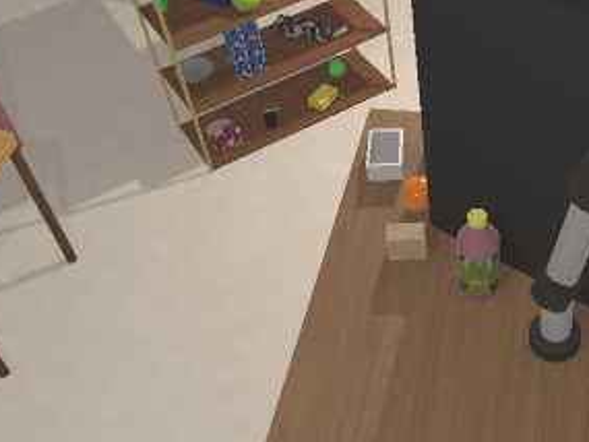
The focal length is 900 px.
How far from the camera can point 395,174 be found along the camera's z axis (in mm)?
1663

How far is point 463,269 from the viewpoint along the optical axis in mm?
1412

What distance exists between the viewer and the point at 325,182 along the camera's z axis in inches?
106.33

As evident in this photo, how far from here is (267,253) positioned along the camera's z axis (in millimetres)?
2548

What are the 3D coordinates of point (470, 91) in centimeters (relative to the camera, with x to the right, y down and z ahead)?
(25.2, -18.7, 128.1)

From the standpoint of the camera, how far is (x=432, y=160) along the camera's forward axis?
1.45 meters

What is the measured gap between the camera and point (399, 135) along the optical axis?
171.7 cm

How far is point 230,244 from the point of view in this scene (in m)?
2.59

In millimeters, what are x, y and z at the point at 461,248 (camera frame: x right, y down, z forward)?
(259, 43, 1379)

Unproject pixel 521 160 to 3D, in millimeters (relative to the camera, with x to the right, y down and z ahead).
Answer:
(333, -90, 1294)

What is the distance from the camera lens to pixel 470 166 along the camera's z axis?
139.2 cm

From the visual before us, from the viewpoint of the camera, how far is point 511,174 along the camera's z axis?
133.2 cm
